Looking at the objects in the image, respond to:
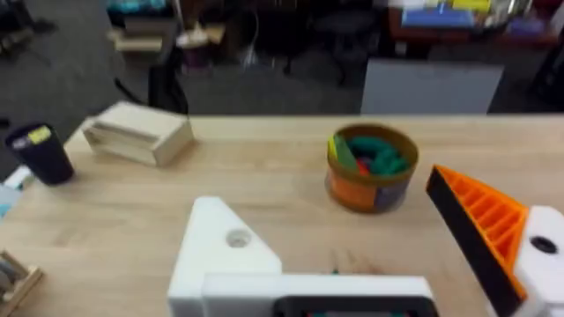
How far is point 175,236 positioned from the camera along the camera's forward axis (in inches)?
19.91

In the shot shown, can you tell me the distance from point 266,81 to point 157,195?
234.8 cm

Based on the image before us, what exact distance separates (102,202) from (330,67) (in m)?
2.663

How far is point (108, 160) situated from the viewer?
65.0cm

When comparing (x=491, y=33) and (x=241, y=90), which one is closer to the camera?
(x=491, y=33)

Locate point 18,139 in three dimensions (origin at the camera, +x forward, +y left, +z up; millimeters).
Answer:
(550, 449, 38)

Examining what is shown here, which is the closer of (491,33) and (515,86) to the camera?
(491,33)

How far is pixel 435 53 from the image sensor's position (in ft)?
5.082

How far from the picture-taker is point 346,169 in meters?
0.466

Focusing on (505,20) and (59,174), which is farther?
(505,20)

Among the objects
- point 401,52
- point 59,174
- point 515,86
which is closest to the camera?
point 59,174

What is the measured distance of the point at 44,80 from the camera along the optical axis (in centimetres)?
290.1

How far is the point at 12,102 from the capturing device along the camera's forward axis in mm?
2613

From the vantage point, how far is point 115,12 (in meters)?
3.017

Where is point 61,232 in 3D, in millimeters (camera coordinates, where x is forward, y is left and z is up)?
(520, 354, -114)

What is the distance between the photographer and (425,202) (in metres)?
0.540

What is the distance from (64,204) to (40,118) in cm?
236.0

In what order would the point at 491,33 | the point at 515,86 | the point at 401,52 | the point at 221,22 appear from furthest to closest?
the point at 221,22
the point at 515,86
the point at 401,52
the point at 491,33

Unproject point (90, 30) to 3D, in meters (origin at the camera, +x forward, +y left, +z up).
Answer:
(3.864, 2.280, 1.583)

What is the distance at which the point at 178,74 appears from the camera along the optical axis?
294.0cm

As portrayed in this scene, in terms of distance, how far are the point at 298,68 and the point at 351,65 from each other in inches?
19.13

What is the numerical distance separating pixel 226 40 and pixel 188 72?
1.575ft

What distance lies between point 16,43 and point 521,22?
4.664 meters
